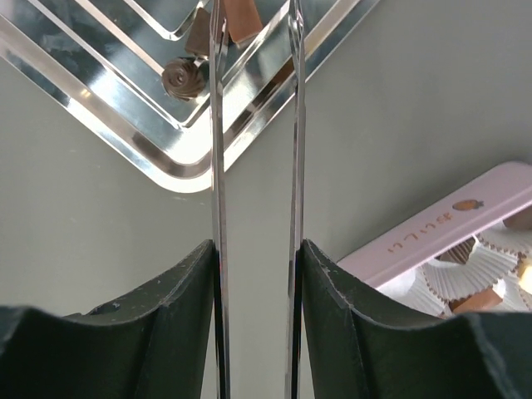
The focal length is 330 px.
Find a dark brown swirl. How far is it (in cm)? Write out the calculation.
Position in the image: (184, 82)
Endpoints: (164, 88), (199, 71)
Apparent size = sqrt((199 - 164)^2 + (88 - 71)^2) = 39 px
True size: about 2.7 cm
Depth = focal length * true size / apparent size = 330 * 2.7 / 39 = 22.8 cm
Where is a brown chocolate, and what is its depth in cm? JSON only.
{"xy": [196, 46], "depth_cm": 20.6}
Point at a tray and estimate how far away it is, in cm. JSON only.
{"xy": [96, 54], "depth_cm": 23.0}
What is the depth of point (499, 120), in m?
0.24
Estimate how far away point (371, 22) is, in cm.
22.2
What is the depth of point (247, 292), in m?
0.29
